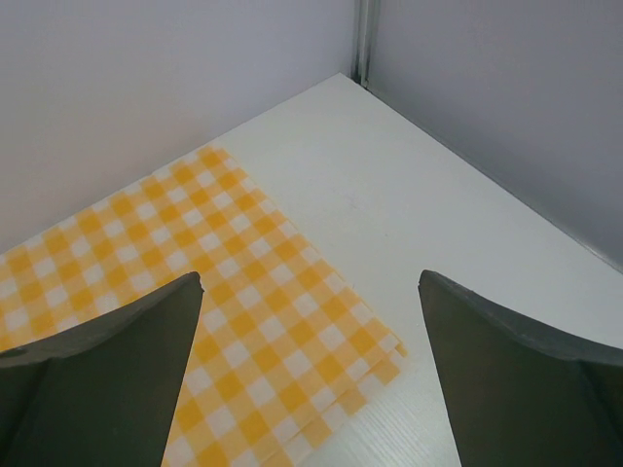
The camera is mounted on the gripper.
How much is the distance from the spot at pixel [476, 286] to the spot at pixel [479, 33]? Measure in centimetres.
roughly 34.7 cm
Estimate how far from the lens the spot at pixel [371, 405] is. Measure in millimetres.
That's 413 mm.
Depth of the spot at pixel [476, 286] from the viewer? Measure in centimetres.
That's 48.5 cm.
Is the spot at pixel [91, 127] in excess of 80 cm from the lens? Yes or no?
No
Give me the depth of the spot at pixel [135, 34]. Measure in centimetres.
The camera is 45.3 cm from the spot at pixel [135, 34].
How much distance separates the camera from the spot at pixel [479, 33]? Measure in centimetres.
About 52.0 cm.
